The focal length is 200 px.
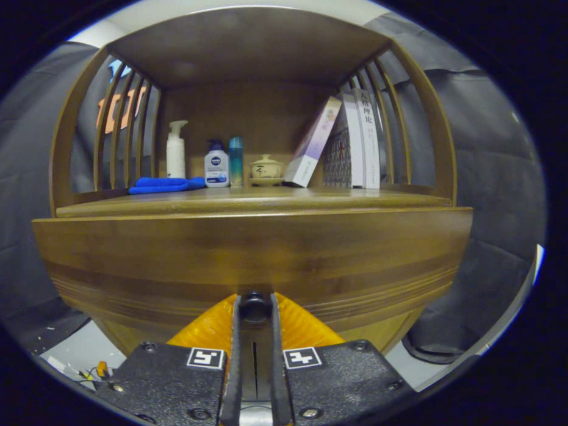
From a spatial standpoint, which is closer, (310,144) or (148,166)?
(310,144)

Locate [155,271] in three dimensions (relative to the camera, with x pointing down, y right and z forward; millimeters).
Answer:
(58, -109, 135)

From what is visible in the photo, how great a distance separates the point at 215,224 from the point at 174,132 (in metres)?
0.39

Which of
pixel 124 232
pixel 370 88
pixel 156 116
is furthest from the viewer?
pixel 156 116

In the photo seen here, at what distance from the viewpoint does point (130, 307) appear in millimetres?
134

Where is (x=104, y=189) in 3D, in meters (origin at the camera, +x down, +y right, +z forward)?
(-0.053, -0.320, 0.240)

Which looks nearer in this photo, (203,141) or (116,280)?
(116,280)

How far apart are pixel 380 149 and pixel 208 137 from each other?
0.42 m

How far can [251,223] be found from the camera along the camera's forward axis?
0.15m

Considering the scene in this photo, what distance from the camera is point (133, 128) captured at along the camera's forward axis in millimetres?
322

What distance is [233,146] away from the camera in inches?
17.25

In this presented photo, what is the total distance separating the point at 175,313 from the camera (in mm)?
141

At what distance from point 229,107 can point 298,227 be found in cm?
48.3

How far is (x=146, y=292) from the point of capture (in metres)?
0.14

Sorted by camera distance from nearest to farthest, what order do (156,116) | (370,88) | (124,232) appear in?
(124,232) → (370,88) → (156,116)

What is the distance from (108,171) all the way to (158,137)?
0.739 ft

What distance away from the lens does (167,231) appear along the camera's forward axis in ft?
0.44

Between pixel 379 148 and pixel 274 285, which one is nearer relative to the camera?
pixel 274 285

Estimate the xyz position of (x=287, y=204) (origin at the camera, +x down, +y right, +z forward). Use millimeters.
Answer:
(-8, 3, 159)

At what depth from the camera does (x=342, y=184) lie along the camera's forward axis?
0.41 meters

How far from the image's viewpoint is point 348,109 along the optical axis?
0.34 m

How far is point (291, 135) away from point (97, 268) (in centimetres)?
52.5
